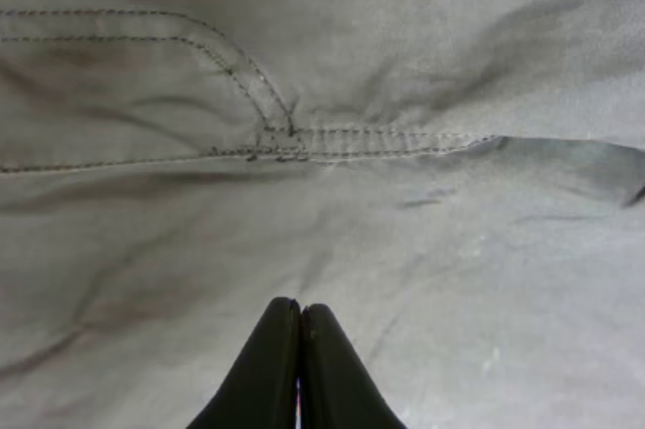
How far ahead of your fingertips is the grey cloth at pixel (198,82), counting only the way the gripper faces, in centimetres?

7.5 cm.

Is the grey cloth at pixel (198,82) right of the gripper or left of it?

Left.

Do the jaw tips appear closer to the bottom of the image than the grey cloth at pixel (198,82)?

Yes.

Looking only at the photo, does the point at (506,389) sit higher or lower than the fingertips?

Lower.

